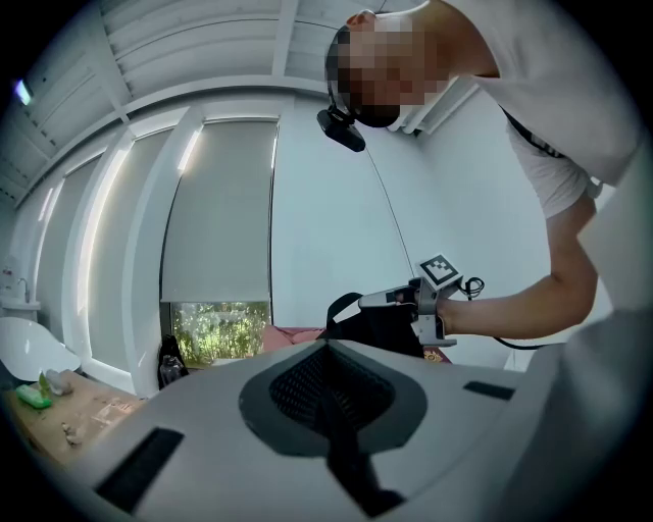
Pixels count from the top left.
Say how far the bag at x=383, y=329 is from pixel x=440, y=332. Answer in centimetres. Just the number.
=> 10.2
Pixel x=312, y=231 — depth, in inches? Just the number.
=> 31.0
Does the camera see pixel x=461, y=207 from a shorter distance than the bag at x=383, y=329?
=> No.
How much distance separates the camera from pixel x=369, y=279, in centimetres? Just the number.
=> 81.1
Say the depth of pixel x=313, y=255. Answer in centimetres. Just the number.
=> 76.5
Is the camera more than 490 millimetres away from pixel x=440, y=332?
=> No.
